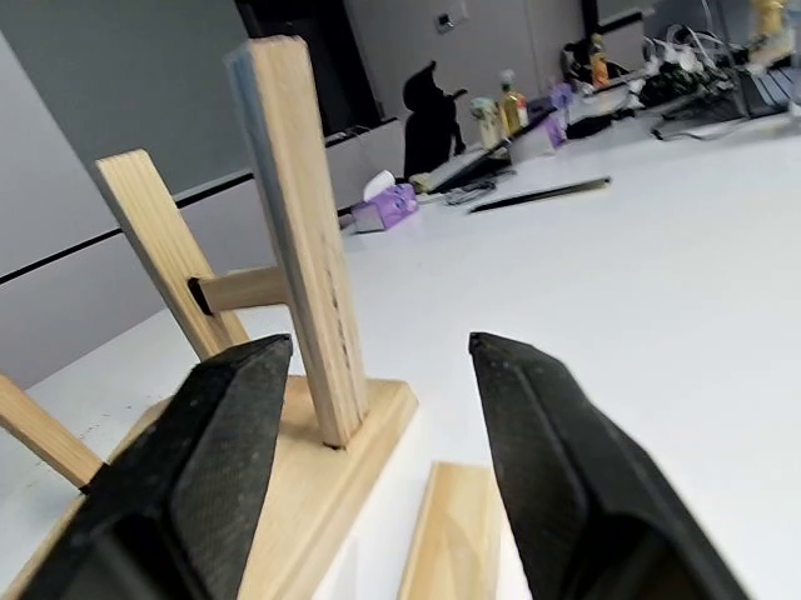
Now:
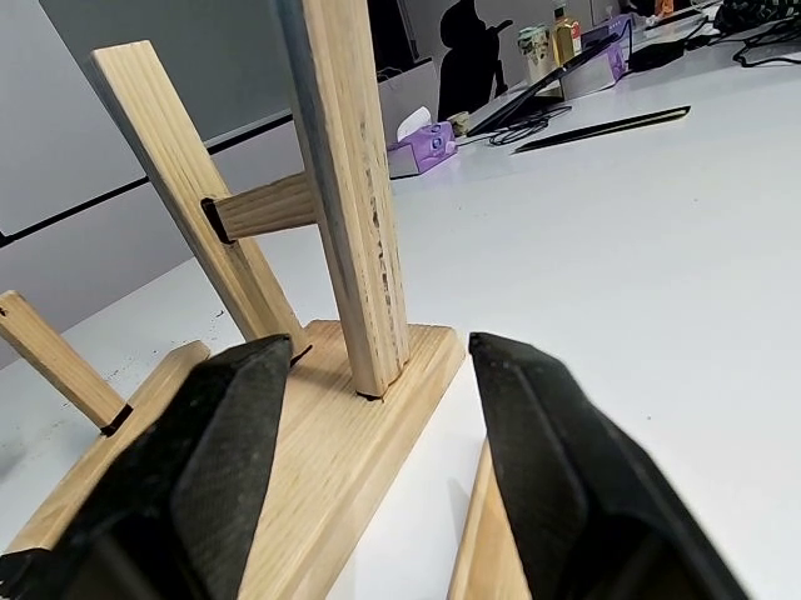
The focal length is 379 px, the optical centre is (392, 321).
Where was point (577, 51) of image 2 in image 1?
[523, 121]
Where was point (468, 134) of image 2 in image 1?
[428, 192]
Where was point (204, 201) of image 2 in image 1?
[190, 281]
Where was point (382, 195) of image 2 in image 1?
[340, 286]
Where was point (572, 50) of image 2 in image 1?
[519, 119]
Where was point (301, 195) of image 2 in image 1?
[274, 282]
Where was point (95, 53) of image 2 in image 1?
[98, 162]
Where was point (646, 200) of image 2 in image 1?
[568, 265]
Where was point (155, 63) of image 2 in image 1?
[151, 169]
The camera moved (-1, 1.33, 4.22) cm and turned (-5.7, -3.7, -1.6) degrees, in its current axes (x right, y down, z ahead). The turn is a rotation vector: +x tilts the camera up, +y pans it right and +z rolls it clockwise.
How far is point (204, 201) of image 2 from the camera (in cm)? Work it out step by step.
Match in image 1: (190, 281)
Lens distortion: small
Without the rotation = (190, 281) rotated by (5.7, 3.7, 1.6) degrees = (219, 239)
Shift in y = 239 − 201 = 38 px
Pixels from centre = 239 − 321 = -82 px
Depth = (focal length × move down − pixels from centre × move ahead) ÷ shift = (379 × 1.33 − (-82) × 4.22) ÷ 38 = (504.07 − (-346.04)) ÷ 38 = 850.11 ÷ 38 = 22.4 cm
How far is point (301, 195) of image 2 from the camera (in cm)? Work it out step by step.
Match in image 1: (274, 282)
Lens distortion: small
Without the rotation = (274, 282) rotated by (5.7, 3.7, 1.6) degrees = (300, 241)
Shift in y = 241 − 195 = 46 px
Pixels from centre = 241 − 321 = -80 px
Depth = (focal length × move down − pixels from centre × move ahead) ÷ shift = (379 × 1.33 − (-80) × 4.22) ÷ 46 = (504.07 − (-337.6)) ÷ 46 = 841.67 ÷ 46 = 18.3 cm
